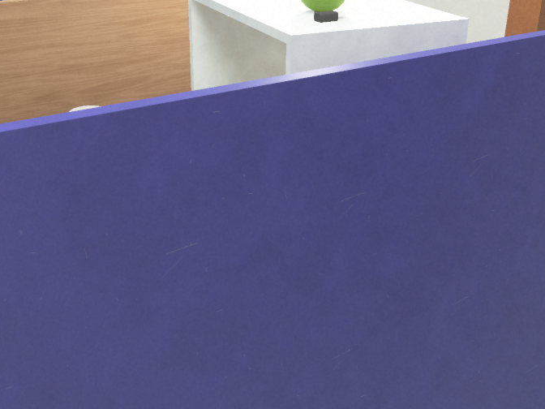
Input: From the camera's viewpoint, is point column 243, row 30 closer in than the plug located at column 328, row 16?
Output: No.
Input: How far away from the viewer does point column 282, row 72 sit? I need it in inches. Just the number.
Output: 56.6
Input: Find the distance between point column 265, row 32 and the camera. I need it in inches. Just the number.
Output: 41.6
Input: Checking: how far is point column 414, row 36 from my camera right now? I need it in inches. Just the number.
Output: 42.6
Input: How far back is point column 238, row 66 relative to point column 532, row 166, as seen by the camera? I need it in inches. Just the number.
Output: 12.1
